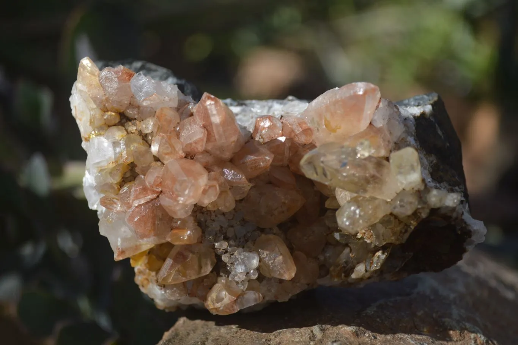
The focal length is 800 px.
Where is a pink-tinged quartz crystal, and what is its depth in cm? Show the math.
Pixel: (256, 189)
Edge pixels: (85, 173), (480, 226)
Size in pixels = √((480 - 85)² + (226 - 173)²) = 399 px
Actual size ≈ 10.5 cm
Distance from the camera = focal length × actual size / size in pixels = 800 × 10.5 / 399 = 21.1 cm
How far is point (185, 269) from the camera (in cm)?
20.8
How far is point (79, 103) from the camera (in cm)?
21.7
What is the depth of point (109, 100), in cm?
21.2
